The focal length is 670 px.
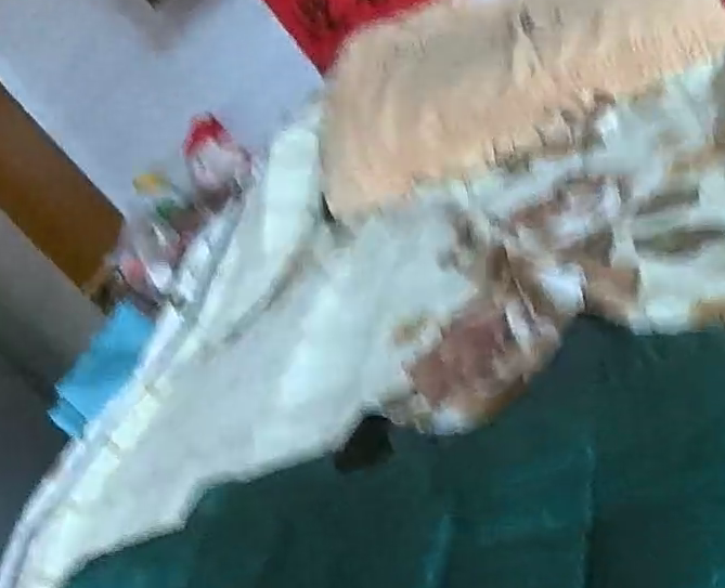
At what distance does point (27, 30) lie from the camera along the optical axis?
1252mm

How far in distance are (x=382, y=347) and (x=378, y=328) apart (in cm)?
3.3

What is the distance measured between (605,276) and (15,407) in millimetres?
1460

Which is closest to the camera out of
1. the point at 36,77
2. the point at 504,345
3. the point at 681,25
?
the point at 504,345

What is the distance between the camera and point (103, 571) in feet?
1.117

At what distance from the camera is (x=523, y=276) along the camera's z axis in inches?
16.38

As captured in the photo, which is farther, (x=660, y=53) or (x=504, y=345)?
(x=660, y=53)

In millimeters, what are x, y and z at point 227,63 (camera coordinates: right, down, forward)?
(-279, -470, 1255)

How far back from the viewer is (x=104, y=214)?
148.8 cm

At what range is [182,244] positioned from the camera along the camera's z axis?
1195 mm

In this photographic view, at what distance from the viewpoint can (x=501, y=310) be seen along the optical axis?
42.6 cm

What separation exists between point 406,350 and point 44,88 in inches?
49.60

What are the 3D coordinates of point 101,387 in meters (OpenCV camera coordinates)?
(-0.452, 0.131, 1.081)

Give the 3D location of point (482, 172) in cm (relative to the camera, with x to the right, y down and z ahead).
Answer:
(15.0, -16.4, 86.2)

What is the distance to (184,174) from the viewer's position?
1340mm

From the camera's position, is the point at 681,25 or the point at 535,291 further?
the point at 681,25

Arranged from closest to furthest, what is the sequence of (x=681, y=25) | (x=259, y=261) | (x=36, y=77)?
(x=681, y=25), (x=259, y=261), (x=36, y=77)

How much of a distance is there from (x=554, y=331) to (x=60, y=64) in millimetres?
1334

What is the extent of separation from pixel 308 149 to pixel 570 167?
0.554m

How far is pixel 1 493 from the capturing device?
129.8 centimetres

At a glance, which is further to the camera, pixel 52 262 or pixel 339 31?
pixel 52 262

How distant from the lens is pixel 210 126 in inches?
50.15

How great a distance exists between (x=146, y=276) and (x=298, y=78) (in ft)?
1.510
